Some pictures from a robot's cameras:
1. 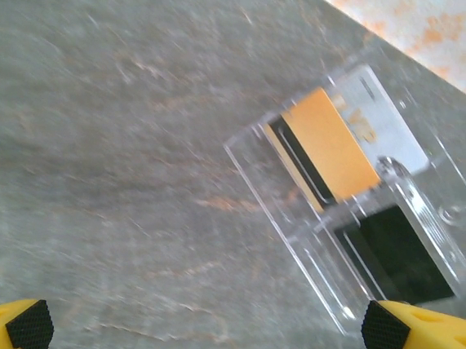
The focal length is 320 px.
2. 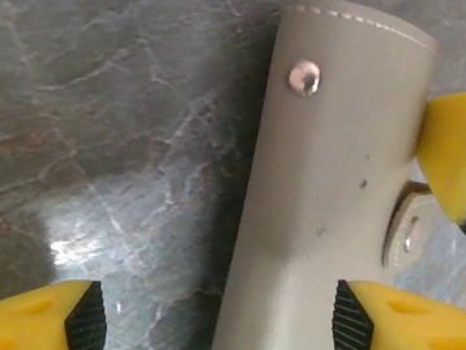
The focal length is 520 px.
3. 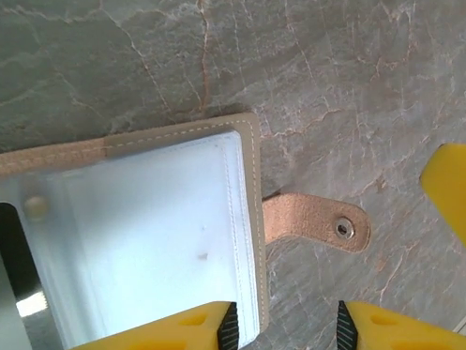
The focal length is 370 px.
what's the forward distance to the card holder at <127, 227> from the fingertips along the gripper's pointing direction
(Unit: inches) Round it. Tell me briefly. 1 inch from the fingertips.
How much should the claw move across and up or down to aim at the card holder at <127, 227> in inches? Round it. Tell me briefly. Just 2 inches left and 0 inches up.
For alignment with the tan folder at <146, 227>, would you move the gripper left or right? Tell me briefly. Left, I think.
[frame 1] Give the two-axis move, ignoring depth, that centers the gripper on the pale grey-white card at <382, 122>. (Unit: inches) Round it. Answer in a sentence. Correction is 5 inches right and 1 inch up.
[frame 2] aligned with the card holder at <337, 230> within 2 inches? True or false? True.
